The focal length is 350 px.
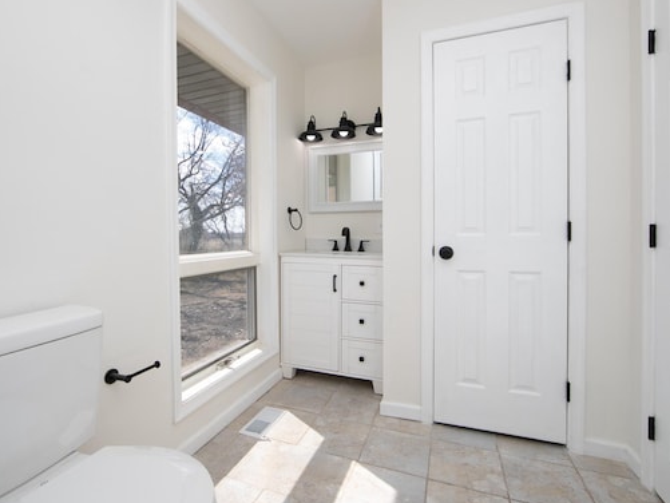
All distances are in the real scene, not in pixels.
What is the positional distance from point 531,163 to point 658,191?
19.5 inches

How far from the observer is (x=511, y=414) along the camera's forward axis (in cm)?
192

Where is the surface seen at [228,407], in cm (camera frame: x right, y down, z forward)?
(-61, 87, 198)

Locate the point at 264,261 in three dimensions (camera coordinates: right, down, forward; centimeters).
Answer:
(-51, 7, 248)

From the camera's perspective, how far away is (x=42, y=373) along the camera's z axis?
0.88 metres

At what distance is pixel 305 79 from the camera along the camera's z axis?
2986 millimetres

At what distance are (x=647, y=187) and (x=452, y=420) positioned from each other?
4.70 ft

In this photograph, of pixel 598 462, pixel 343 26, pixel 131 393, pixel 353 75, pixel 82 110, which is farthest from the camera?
pixel 353 75

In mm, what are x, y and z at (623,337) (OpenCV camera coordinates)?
(1335, 397, 1747)

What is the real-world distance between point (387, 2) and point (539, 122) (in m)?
1.08

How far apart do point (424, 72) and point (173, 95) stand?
4.29 ft

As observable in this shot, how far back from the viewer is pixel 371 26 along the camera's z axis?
7.92 ft

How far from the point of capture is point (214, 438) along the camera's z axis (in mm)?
1839

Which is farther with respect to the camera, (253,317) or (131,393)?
(253,317)

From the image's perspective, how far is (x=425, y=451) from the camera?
1787 mm

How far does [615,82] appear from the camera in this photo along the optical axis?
66.8 inches

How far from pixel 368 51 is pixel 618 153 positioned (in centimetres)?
185

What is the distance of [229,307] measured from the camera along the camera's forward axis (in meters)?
2.28

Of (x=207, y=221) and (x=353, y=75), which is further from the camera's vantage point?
(x=353, y=75)

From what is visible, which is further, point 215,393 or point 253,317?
point 253,317

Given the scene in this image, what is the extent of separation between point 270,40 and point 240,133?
681 mm

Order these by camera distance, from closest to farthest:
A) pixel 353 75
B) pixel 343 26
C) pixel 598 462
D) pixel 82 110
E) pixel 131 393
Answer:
pixel 82 110, pixel 131 393, pixel 598 462, pixel 343 26, pixel 353 75

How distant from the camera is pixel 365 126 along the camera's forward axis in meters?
2.77
